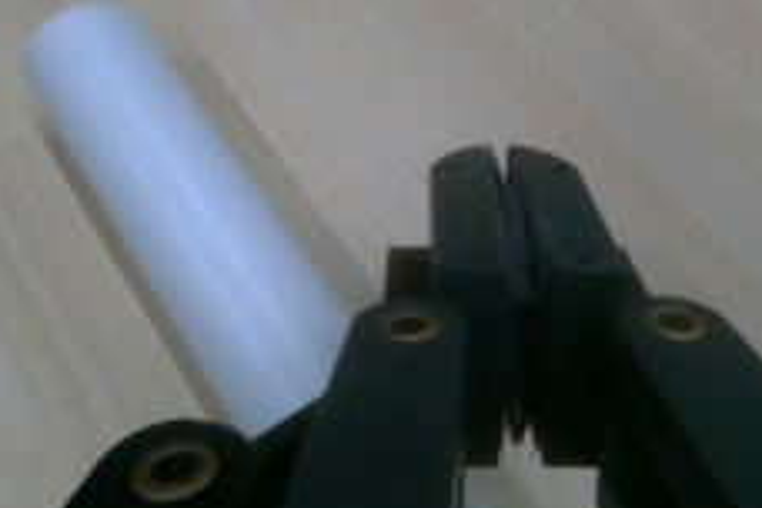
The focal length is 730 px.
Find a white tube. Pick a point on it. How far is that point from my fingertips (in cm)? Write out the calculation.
Where the fingertips would meet: pixel (487, 199), depth ≈ 11.2 cm
White tube: pixel (252, 305), depth ≈ 11.7 cm
Ahead = object depth - fingertip depth = 11.7 - 11.2 = 0.5 cm
Right of the fingertips ≈ -3.7 cm
Down from the fingertips ≈ 1.7 cm
Straight-line distance = √(ahead² + right² + down²) = √(0.5² + (-3.7)² + 1.7²) = 4.1 cm
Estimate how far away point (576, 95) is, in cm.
16.4
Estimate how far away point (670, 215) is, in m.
0.151
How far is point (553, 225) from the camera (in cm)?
8.2
